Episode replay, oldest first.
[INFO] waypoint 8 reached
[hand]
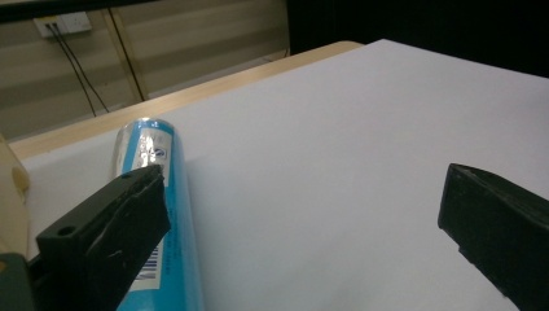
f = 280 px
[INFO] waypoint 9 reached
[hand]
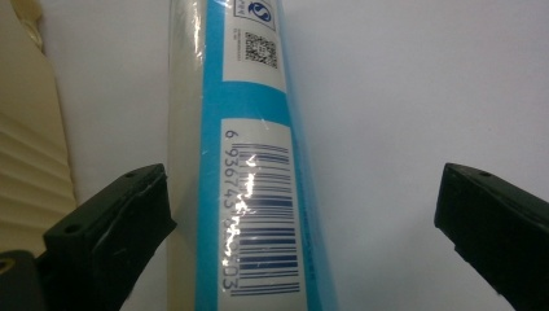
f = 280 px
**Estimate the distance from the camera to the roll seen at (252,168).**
about 9.2 centimeters

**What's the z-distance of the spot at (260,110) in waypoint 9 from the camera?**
about 10.1 centimeters

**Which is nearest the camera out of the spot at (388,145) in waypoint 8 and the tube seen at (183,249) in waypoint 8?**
the tube seen at (183,249) in waypoint 8

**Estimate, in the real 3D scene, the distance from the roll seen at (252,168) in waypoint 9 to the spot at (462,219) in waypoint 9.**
about 6.0 centimeters

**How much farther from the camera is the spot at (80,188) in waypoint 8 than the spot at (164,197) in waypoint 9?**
18.4 centimeters

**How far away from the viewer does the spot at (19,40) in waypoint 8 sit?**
about 102.4 centimeters

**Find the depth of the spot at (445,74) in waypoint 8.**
about 43.5 centimeters

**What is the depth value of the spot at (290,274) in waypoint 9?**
about 8.3 centimeters

